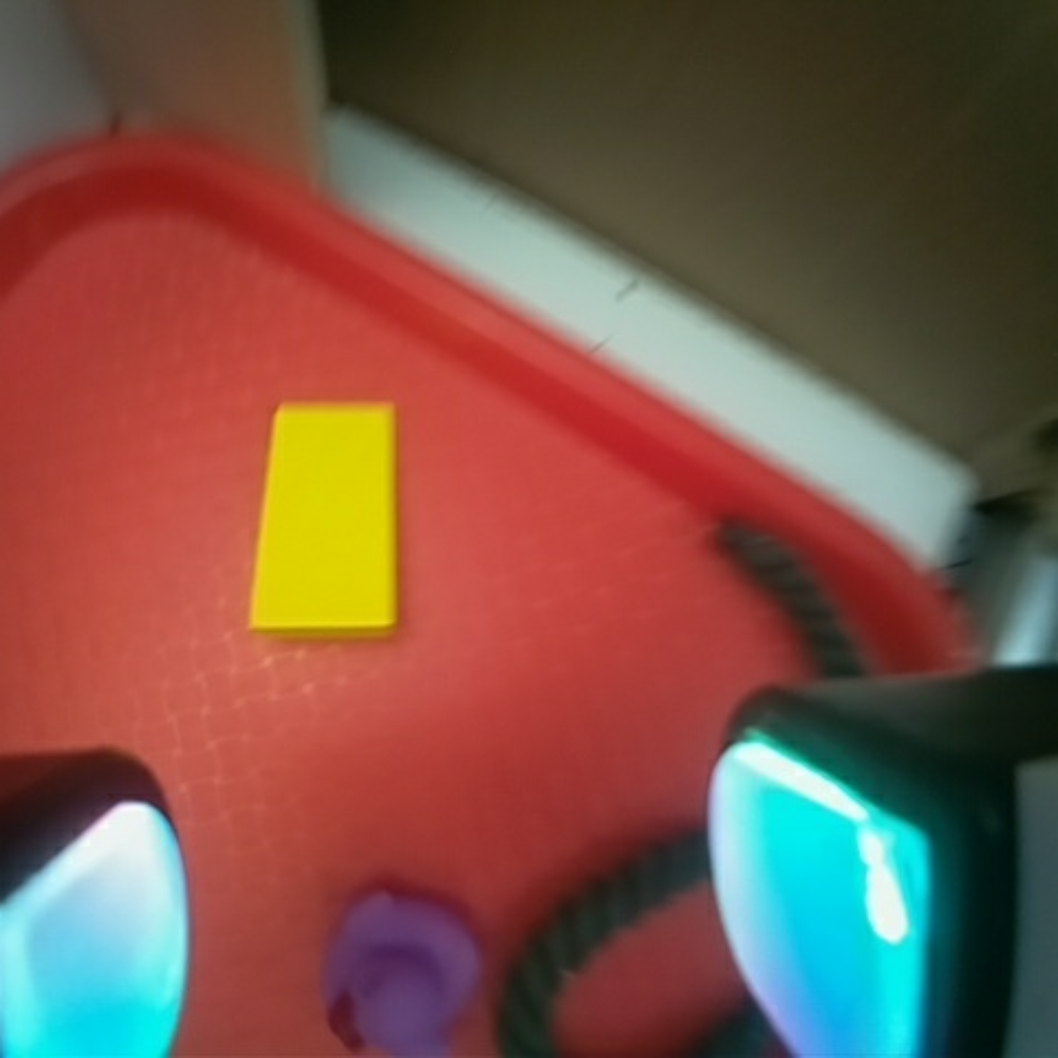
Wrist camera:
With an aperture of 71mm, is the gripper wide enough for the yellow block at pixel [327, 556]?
yes
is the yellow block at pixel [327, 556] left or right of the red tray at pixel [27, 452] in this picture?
right
